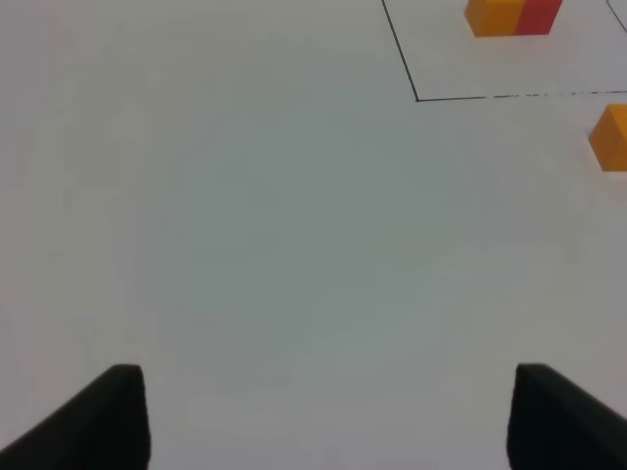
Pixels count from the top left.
the orange cube at pixel [608, 139] forward distance from tips along the gripper's pointing direction: 0.37 m
the orange cube at pixel [608, 139] lateral offset from the jaws: 0.23 m right
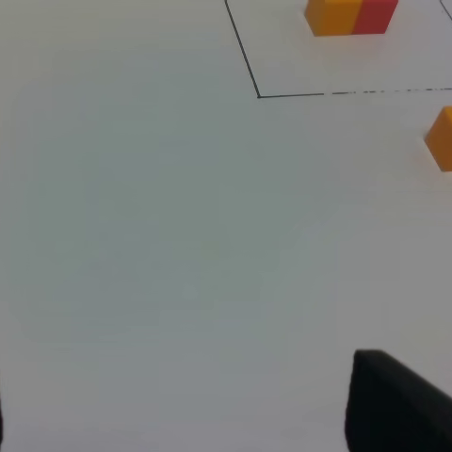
the orange cube at pixel [443, 140] forward distance from tips along the gripper's pointing direction: 0.37 m
the orange cube at pixel [443, 140] lateral offset from the jaws: 0.23 m right
